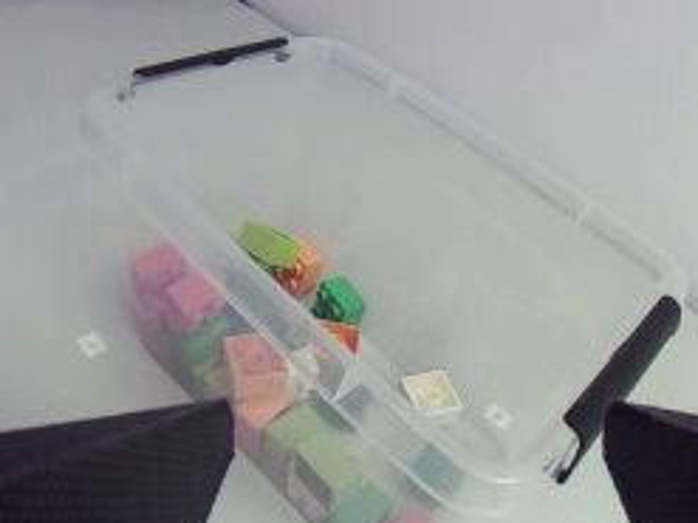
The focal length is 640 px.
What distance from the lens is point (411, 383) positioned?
1.349 ft

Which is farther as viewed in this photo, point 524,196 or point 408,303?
point 408,303

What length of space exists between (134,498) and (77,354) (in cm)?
35.7

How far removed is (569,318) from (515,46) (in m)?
0.383

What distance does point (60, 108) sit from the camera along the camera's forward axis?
2.006 feet

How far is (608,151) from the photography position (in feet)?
1.941

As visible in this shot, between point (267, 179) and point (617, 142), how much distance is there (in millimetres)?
352

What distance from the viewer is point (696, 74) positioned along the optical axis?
49.6cm

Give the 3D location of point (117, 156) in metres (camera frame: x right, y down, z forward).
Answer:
(-0.108, -0.047, 0.281)

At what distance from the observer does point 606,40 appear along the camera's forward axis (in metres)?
0.550

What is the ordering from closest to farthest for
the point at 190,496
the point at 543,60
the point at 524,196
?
the point at 190,496 < the point at 524,196 < the point at 543,60

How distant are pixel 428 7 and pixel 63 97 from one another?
0.416 m

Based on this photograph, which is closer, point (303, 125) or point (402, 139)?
point (402, 139)

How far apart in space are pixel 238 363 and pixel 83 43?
58.6 centimetres

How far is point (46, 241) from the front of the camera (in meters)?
0.471

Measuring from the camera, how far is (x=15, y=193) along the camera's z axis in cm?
50.4

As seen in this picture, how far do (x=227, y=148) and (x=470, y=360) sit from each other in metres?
0.205

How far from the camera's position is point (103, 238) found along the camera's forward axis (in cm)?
48.7

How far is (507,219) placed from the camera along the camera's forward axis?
35.6 cm

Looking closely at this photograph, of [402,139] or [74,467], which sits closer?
[74,467]

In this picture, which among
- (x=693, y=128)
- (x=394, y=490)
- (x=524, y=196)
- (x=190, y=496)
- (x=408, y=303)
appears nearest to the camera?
(x=190, y=496)

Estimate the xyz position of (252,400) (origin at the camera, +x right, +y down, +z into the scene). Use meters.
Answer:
(-0.052, 0.073, 0.334)

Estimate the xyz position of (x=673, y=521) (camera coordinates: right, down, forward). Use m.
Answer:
(0.048, 0.040, 0.082)
